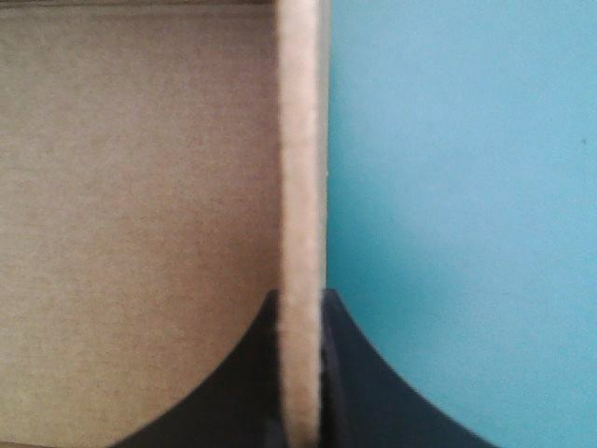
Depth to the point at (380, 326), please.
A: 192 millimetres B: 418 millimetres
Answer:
A: 192 millimetres
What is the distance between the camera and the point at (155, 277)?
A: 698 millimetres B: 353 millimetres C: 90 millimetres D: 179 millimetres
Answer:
D: 179 millimetres
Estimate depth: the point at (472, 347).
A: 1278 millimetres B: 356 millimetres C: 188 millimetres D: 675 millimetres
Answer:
C: 188 millimetres
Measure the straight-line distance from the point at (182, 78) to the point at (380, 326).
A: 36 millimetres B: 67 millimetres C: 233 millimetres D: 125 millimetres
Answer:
D: 125 millimetres
